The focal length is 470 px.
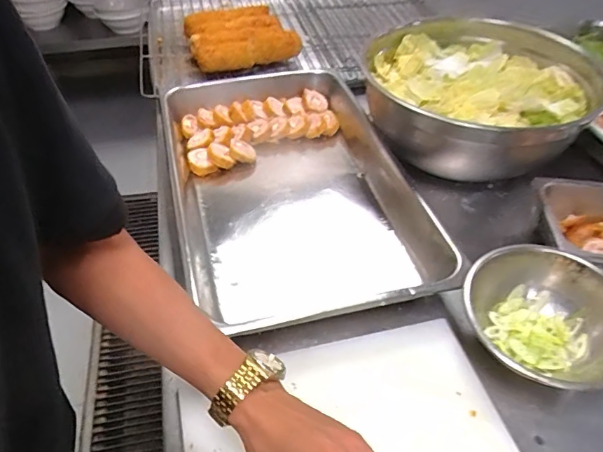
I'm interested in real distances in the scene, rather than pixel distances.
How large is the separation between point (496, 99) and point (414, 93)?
12.1 centimetres

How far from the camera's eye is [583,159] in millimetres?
792

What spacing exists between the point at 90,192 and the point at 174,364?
0.15 meters

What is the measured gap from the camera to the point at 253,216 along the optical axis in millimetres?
695

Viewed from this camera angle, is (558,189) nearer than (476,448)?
No

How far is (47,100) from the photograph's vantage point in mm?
281

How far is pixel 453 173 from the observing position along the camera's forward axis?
72.8 centimetres

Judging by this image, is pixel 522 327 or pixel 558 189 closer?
pixel 522 327

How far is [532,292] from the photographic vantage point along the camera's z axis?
566 mm

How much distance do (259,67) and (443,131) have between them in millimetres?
466

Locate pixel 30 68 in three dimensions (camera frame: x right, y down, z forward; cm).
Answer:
(-15.7, -9.1, 26.8)

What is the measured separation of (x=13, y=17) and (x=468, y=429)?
0.50 meters

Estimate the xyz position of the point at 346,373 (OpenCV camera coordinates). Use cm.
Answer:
(4.9, 16.4, 51.3)

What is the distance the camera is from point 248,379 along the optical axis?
376 millimetres

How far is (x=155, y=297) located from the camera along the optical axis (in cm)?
38.4

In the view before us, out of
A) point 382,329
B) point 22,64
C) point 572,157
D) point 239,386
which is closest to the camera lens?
point 22,64

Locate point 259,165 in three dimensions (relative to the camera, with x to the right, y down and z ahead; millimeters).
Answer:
(-73, -102, 798)

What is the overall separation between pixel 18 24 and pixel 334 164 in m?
0.60

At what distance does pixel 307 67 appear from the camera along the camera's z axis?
98.7 centimetres

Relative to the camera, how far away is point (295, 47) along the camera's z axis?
981mm

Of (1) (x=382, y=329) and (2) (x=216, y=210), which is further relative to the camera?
(2) (x=216, y=210)

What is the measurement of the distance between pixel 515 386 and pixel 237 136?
566 mm

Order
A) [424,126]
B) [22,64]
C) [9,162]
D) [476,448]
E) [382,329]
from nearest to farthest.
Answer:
[9,162], [22,64], [476,448], [382,329], [424,126]
